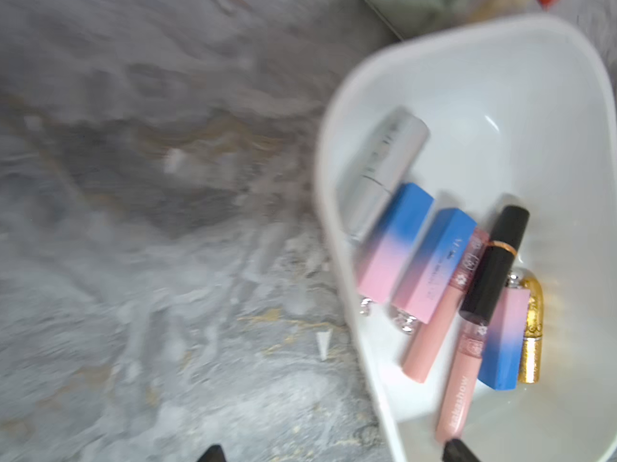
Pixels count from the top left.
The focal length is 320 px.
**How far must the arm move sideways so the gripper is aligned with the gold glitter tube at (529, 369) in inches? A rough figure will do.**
right 6 inches

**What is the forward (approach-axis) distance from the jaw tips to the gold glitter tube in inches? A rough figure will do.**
5 inches

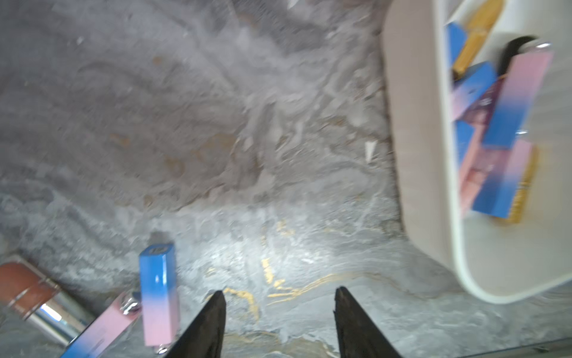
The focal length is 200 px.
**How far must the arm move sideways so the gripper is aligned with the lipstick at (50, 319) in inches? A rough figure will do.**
left 6 inches

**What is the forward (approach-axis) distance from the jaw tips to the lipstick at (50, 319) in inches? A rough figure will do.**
1 inch

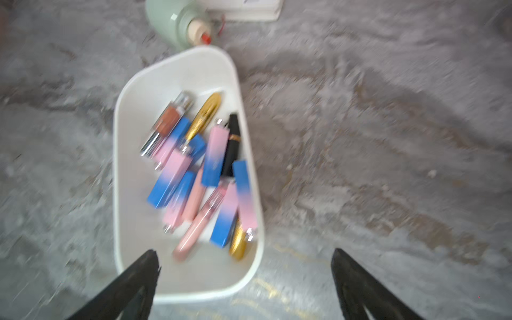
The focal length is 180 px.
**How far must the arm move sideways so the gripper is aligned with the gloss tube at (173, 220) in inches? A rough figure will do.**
left 4 inches

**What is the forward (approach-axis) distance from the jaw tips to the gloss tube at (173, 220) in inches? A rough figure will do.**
5 inches

